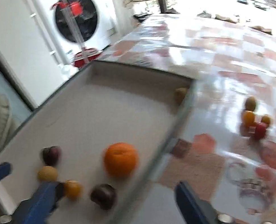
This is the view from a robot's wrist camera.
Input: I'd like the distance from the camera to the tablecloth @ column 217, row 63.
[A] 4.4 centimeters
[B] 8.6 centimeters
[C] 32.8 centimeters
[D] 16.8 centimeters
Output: C
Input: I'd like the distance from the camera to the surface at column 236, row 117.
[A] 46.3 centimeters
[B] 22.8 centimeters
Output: B
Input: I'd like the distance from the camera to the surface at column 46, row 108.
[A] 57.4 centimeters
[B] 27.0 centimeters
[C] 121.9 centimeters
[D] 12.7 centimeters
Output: B
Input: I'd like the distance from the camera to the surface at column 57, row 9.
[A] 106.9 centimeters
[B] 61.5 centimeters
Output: A
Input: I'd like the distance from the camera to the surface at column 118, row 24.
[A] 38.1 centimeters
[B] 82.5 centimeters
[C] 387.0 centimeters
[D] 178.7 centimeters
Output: D
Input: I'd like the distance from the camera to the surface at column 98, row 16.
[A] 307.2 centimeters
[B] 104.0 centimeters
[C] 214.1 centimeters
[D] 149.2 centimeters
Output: D
